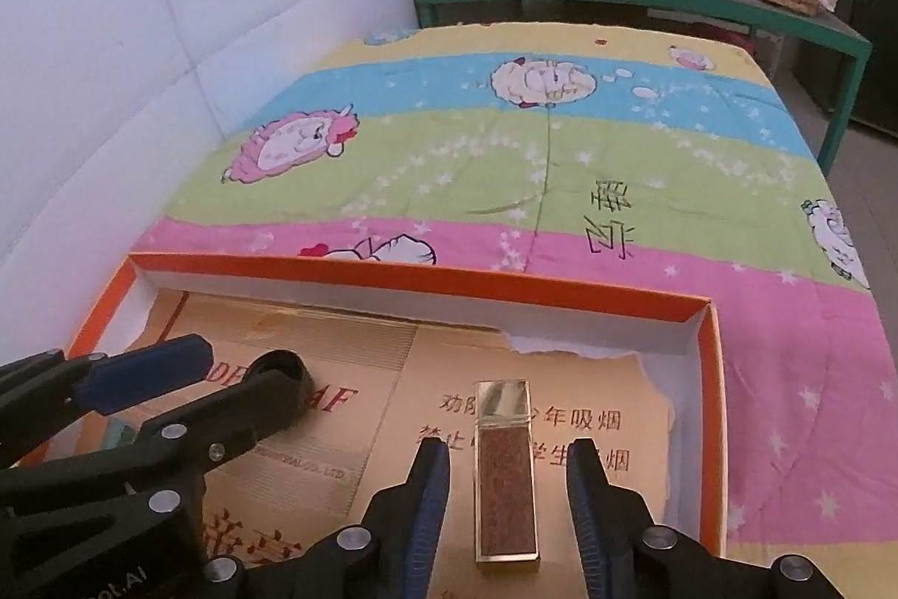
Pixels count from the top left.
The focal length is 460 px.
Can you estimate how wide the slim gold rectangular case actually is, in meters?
0.017
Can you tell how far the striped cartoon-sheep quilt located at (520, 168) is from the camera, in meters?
0.251
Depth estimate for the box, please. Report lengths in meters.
0.126
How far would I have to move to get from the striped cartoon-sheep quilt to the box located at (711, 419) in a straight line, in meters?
0.182
